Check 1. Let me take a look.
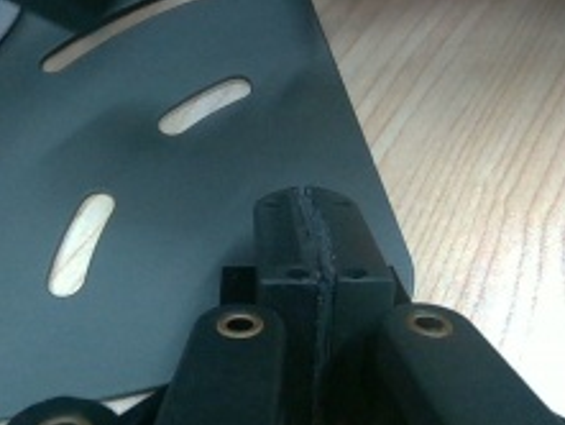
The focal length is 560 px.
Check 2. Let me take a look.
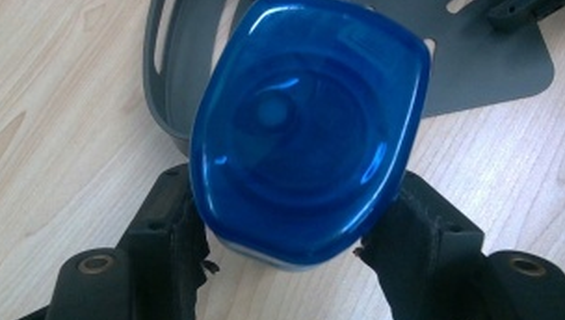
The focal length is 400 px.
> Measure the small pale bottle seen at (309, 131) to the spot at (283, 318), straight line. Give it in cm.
15.9
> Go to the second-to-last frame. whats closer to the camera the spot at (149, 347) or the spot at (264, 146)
spot at (149, 347)
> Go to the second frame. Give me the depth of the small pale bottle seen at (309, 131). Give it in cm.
7.6
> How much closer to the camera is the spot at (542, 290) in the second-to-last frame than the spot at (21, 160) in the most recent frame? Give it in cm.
11.5
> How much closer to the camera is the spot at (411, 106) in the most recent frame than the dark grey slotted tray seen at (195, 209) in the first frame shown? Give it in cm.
4.2
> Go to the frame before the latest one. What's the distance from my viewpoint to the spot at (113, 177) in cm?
12.6
